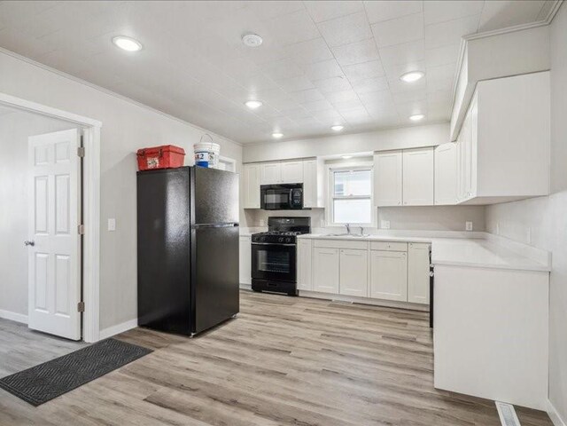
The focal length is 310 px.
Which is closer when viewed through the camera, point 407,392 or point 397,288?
point 407,392

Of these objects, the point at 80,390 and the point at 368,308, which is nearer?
the point at 80,390

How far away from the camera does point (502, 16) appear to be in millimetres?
1993

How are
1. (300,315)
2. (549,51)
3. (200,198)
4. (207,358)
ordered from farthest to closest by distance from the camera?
(300,315), (200,198), (207,358), (549,51)

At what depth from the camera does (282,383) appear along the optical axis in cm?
233

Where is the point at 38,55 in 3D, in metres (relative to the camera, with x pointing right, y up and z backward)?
(-1.94, 1.24, -2.48)

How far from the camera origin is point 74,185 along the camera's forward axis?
305 cm

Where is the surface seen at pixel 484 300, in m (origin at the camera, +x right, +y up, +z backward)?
(1.37, -0.60, -2.14)

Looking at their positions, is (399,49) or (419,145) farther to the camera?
(419,145)

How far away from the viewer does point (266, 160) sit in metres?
5.50

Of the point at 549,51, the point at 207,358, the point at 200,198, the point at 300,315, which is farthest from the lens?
the point at 300,315

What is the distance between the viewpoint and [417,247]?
13.5ft

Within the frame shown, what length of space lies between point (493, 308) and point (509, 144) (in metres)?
1.12

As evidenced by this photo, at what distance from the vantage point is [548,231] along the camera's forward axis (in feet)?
6.55

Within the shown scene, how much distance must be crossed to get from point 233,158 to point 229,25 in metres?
3.38

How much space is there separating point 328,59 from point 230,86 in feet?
3.36

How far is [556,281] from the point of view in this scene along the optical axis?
187cm

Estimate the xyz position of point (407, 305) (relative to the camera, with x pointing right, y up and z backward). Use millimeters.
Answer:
(1661, -1244, -4215)

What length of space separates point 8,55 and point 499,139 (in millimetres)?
3688

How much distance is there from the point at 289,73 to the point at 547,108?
1.91 metres

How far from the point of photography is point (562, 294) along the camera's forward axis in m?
1.79

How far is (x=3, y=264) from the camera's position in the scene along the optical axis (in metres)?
3.84

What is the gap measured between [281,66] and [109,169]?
2018mm
